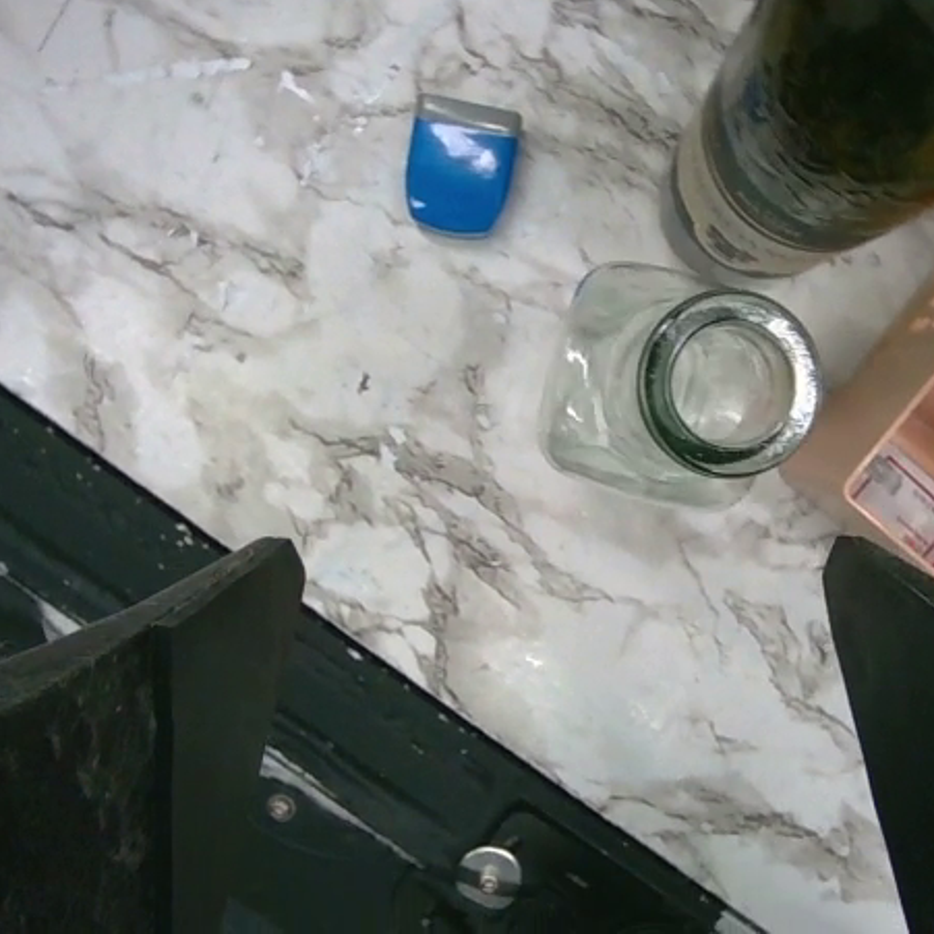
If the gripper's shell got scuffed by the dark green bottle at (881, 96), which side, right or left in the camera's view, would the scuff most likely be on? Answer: right
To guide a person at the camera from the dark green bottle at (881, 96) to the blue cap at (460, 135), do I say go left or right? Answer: left
